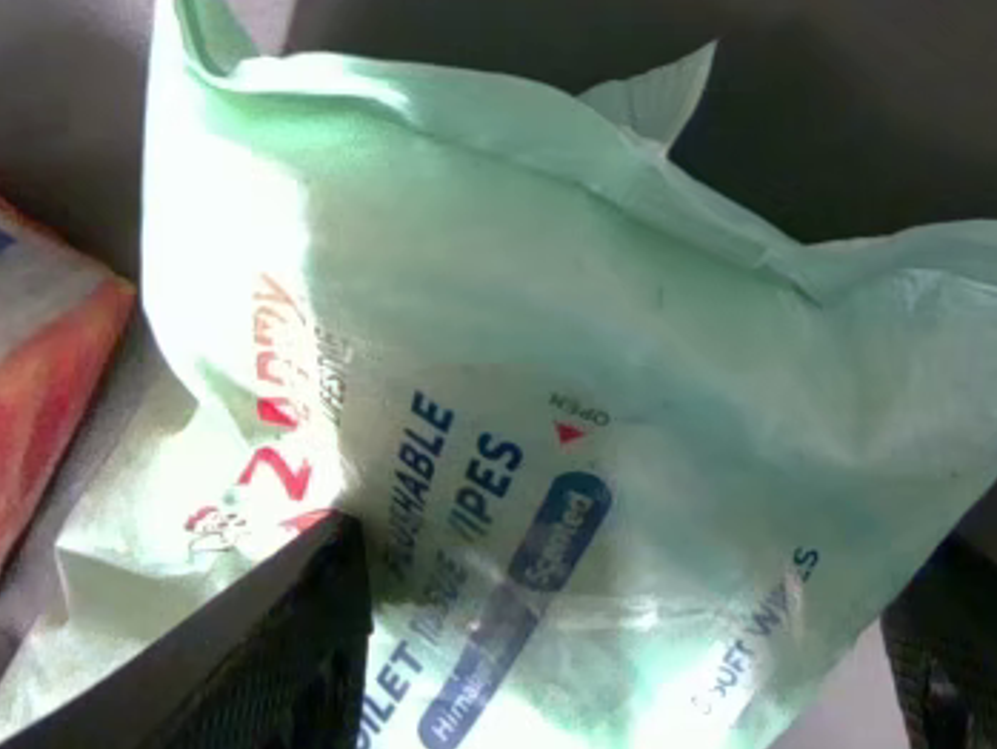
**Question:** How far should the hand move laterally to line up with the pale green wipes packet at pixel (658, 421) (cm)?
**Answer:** 0.4 cm right

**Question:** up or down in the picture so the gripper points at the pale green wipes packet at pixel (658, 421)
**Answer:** up

